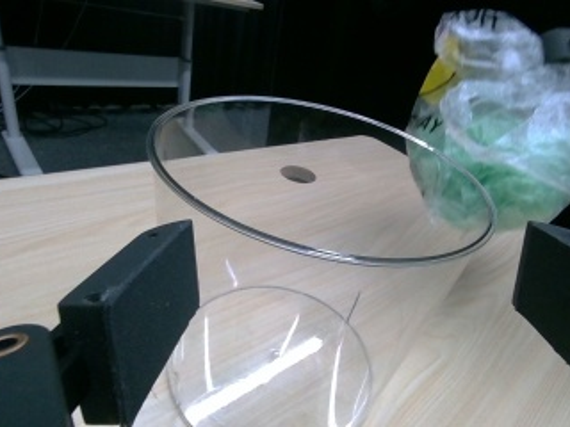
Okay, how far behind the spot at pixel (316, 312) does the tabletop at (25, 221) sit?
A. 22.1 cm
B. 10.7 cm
A
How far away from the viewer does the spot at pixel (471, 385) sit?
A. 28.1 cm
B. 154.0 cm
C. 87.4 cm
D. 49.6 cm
A
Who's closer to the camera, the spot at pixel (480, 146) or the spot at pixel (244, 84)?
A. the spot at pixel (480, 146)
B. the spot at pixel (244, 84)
A
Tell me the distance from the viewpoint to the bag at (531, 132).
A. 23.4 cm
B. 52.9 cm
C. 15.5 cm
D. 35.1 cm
A
